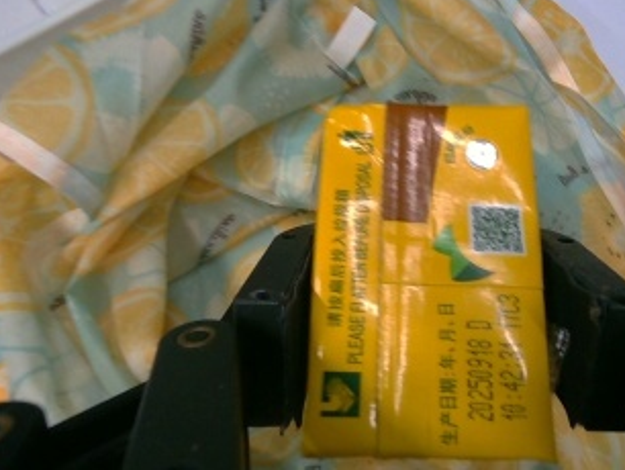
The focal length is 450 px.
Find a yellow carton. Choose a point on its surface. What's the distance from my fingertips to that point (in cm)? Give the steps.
Where the fingertips would meet: at (412, 250), depth ~ 11.2 cm
Yellow carton: at (429, 377), depth ~ 7.3 cm
Forward = object depth - fingertip depth = 7.3 - 11.2 = -3.9 cm
Right of the fingertips ~ 0.0 cm
Down from the fingertips ~ 1.8 cm
Distance = sqrt(forward**2 + right**2 + down**2) = sqrt((-3.9)**2 + 0.0**2 + 1.8**2) = 4.3 cm
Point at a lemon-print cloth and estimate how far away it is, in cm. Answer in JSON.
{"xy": [115, 219], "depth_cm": 13.9}
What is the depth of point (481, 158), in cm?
8.3
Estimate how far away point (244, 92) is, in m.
0.153
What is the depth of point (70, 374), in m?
0.118
